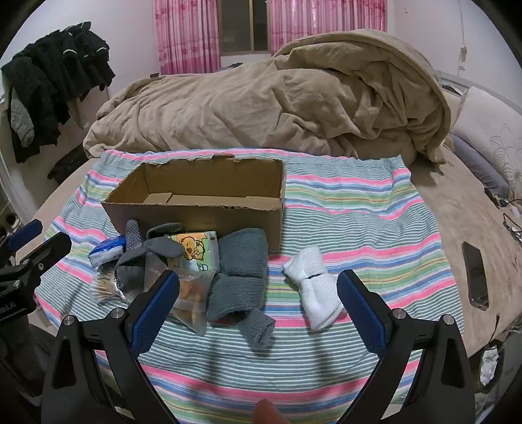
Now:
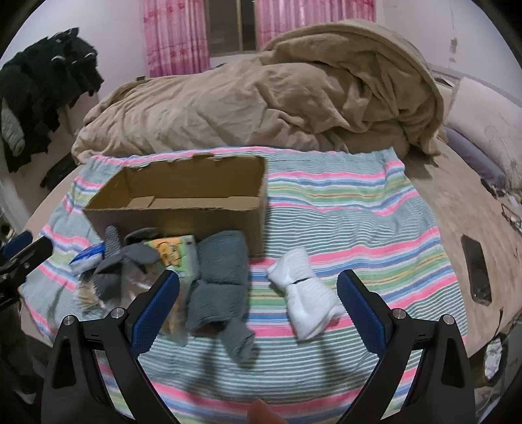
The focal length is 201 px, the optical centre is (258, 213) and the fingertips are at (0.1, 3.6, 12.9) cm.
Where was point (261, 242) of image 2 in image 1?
[279, 240]
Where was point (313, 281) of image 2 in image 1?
[325, 277]
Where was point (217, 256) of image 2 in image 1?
[239, 251]
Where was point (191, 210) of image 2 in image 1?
[216, 208]
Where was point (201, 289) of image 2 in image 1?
[223, 281]
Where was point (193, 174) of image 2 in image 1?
[213, 173]
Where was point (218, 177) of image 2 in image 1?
[237, 178]
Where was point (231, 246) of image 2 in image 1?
[252, 242]
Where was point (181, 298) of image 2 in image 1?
[203, 290]
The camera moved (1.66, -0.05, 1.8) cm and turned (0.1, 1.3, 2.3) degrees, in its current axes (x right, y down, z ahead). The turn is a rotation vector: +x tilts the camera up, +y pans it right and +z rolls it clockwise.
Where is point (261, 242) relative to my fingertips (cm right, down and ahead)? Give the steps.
Match in image 1: (279, 240)
Lens distortion: small
Corrected for the turn = (279, 240) rotated by (-0.1, -1.3, -2.3) degrees = (275, 240)
Disparity in x = 275 - 261 = 14 px
Pixels from centre = 275 - 258 = 17 px
Depth = (focal length * move right - pixels from centre * move ahead) / disparity = (201 * 1.66 - 17 * 1.8) / 14 = (333.66 - 30.6) / 14 = 303.06 / 14 = 21.6 cm
Right of the camera = (x - centre x) * depth / focal length = (261 - 258) * 21.6 / 201 = 0.3 cm
Down from the camera = (y - centre y) * depth / focal length = (242 - 213) * 21.6 / 201 = 3.1 cm
Offset = (right, down, depth) - fingertips = (0.3, 3.1, 21.6) - (0.1, 3.6, 12.9) = (0.2, -0.5, 8.7) cm
Is that point where the fingertips would close? no
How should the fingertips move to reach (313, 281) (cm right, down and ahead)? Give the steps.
Match in image 1: (325, 277)
Lens distortion: too large to triangulate
Estimated depth ≈ 18.1 cm
Right of the camera ≈ 5.4 cm
Down from the camera ≈ 6.5 cm
Offset = (right, down, depth) - fingertips = (5.4, 6.5, 18.1) - (0.1, 3.6, 12.9) = (5.3, 2.9, 5.2) cm
Is that point where the fingertips would close? no
